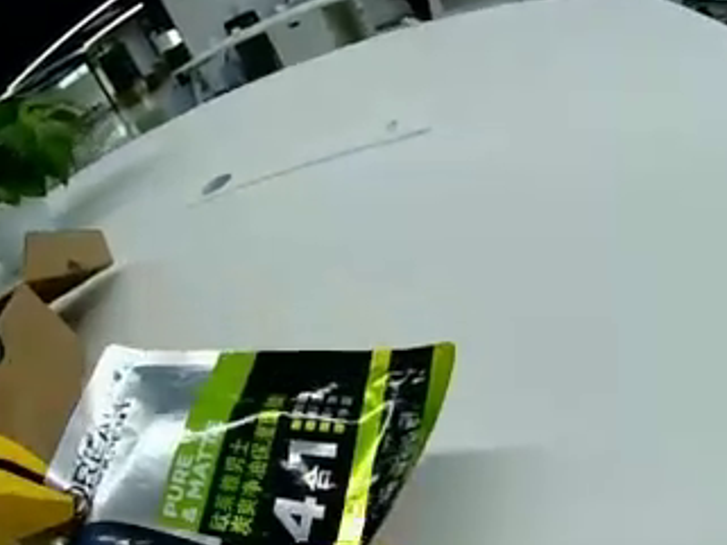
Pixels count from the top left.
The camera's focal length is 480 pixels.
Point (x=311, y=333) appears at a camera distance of 269 mm.
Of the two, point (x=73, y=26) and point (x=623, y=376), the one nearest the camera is point (x=623, y=376).
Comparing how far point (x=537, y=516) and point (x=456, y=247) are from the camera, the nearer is point (x=537, y=516).
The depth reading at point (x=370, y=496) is 128 mm.
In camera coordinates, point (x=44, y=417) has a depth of 265 mm.
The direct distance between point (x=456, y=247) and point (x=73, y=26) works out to 6500 mm.
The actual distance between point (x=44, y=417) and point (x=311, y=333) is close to 199 mm.
